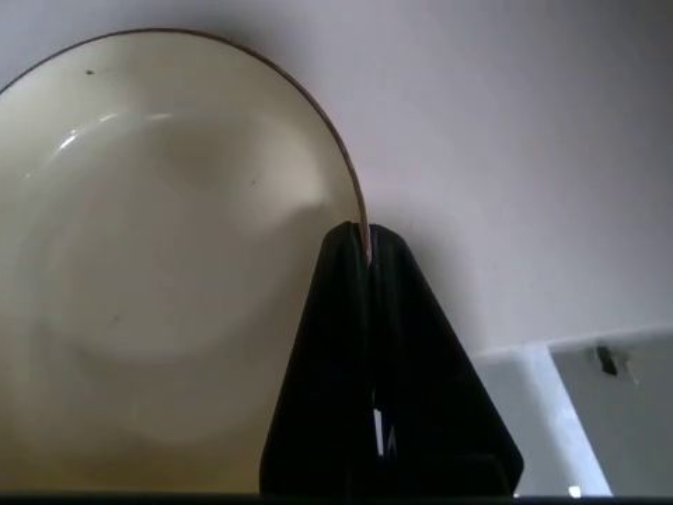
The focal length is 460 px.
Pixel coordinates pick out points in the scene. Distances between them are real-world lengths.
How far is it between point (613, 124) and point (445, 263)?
7.6cm

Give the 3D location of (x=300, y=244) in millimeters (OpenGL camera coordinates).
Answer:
(-12, 3, -151)

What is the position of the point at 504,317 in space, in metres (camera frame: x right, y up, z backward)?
(0.054, -0.021, -0.150)

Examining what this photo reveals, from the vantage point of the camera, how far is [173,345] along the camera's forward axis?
6.14 inches

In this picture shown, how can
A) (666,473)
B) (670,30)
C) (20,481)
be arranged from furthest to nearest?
(666,473), (670,30), (20,481)

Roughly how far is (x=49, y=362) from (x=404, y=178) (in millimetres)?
135

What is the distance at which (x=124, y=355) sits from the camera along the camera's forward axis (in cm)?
15.5

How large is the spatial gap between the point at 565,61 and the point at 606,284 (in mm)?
81

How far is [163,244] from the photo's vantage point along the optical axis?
160 mm

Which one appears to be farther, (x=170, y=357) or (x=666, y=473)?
(x=666, y=473)

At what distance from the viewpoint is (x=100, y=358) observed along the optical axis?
6.09 inches

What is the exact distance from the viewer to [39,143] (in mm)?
153

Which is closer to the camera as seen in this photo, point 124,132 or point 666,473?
point 124,132

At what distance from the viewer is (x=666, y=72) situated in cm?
16.1

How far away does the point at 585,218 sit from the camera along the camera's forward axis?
154 millimetres

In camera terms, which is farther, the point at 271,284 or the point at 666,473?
the point at 666,473

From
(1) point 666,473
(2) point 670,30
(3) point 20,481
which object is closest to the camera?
(3) point 20,481

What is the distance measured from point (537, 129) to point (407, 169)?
0.047 meters

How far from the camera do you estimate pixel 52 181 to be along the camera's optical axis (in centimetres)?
15.7

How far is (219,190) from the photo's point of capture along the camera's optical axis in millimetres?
158

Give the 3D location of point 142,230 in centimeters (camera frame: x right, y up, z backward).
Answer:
(-6.8, 0.8, -16.0)

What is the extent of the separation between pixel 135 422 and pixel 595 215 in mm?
166

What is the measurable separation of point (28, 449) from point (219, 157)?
108 mm
